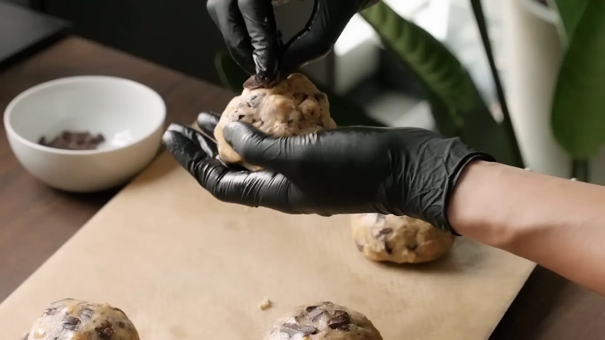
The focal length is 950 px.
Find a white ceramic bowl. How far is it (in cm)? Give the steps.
Location: (94, 116)
Endpoints: (7, 135), (163, 126)
Size in pixels = √((163 − 7)² + (135 − 126)²) = 156 px
Physical size ≈ 13.7 cm
Distance from the camera = focal length × physical size ÷ size in pixels = 950 × 13.7 ÷ 156 = 83.4 cm
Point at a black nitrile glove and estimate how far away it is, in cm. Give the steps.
Location: (328, 168)
Endpoints: (168, 149), (492, 158)
Size in pixels = √((492 − 168)² + (158 − 149)²) = 324 px
Physical size ≈ 20.2 cm
Distance from the camera = focal length × physical size ÷ size in pixels = 950 × 20.2 ÷ 324 = 59.2 cm
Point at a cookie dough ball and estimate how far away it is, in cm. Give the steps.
Location: (276, 113)
Endpoints: (214, 132), (326, 96)
Size in pixels = √((326 − 214)² + (132 − 96)²) = 118 px
Physical size ≈ 7.9 cm
Distance from the camera = focal length × physical size ÷ size in pixels = 950 × 7.9 ÷ 118 = 63.6 cm
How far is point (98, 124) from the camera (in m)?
0.86
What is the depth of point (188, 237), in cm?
74.5
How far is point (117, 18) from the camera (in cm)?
107.1
